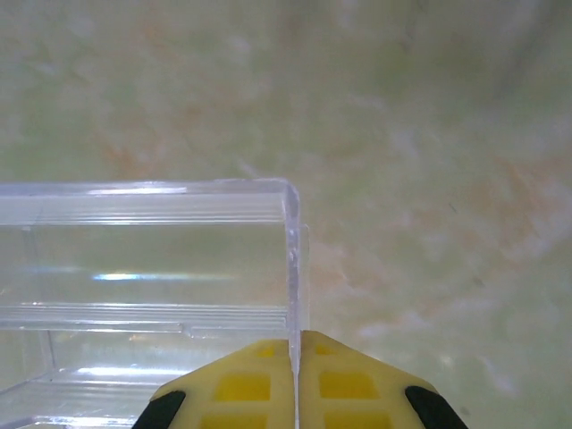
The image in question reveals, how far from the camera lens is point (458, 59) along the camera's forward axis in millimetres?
166

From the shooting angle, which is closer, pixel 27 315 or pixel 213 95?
pixel 213 95

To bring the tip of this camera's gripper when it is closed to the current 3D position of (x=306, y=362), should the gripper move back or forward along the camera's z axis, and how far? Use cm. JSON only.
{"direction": "back", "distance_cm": 2.0}

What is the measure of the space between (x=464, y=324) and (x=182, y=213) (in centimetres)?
16.2

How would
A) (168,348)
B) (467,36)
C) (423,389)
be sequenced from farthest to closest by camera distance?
(168,348)
(467,36)
(423,389)

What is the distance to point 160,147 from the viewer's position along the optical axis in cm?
18.9

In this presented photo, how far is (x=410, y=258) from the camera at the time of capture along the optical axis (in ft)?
0.591

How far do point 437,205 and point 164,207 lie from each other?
0.477 ft

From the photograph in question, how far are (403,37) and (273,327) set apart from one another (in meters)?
0.161

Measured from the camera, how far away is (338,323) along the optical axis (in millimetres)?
189

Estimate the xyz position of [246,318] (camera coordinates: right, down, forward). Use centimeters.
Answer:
(-2.3, 5.7, 19.3)

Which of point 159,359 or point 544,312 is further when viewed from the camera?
point 159,359

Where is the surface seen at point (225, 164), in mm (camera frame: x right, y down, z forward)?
(-34, -27, 186)

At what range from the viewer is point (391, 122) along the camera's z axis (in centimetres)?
17.3

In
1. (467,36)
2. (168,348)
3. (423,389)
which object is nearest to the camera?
(423,389)

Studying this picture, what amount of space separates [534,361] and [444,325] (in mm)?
49

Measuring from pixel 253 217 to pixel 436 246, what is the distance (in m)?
0.096

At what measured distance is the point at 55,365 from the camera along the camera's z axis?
210 millimetres

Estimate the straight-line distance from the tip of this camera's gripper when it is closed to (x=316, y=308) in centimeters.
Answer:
9.8

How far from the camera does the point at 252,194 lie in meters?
0.186

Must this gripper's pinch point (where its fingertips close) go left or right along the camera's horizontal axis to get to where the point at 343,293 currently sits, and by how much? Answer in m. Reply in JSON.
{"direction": "right", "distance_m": 0.028}

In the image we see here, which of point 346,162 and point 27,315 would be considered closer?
point 346,162

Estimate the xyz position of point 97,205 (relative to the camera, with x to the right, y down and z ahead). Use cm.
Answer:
(-10.8, -0.6, 19.7)

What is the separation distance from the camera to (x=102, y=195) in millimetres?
195

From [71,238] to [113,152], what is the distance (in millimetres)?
57

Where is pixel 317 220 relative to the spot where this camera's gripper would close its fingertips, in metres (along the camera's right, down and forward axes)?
(0.014, -0.034, 0.091)

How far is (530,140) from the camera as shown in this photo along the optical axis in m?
0.167
